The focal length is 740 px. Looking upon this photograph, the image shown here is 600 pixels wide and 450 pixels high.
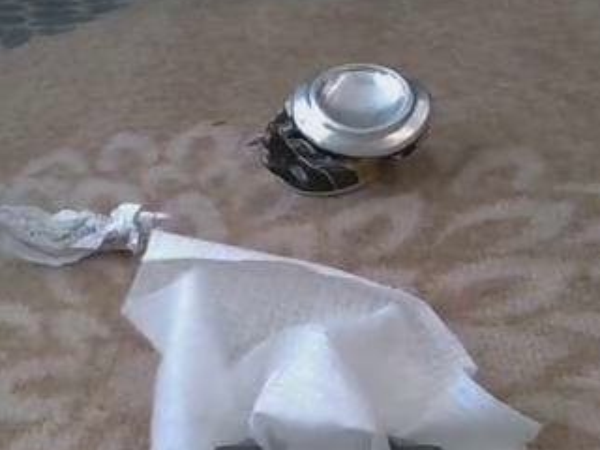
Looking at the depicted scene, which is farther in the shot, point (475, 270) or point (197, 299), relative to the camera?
point (475, 270)

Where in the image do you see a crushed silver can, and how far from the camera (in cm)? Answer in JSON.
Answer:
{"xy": [345, 128], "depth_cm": 34.3}

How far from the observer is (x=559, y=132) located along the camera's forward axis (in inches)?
15.48

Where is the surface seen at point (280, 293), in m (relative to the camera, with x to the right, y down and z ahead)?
(-0.006, 0.022, 0.232)

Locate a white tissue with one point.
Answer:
(310, 355)

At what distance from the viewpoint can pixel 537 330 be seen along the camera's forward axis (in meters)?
0.261

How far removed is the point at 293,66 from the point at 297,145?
0.182 metres

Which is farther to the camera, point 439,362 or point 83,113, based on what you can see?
point 83,113

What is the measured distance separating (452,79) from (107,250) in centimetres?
24.9

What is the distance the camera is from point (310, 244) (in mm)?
322

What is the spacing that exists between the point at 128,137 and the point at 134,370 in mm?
210

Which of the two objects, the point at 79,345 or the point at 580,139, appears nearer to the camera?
the point at 79,345

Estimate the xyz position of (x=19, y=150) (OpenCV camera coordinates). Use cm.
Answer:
(-16.6, -4.4, 43.8)

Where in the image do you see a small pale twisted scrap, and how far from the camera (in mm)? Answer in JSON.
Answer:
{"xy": [66, 225], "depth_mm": 327}

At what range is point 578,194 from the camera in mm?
337

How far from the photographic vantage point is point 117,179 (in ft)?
1.294

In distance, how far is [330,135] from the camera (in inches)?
13.48

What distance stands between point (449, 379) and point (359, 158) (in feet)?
0.499

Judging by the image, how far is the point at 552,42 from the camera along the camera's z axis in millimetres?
506

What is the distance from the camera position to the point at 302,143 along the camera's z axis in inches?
13.63
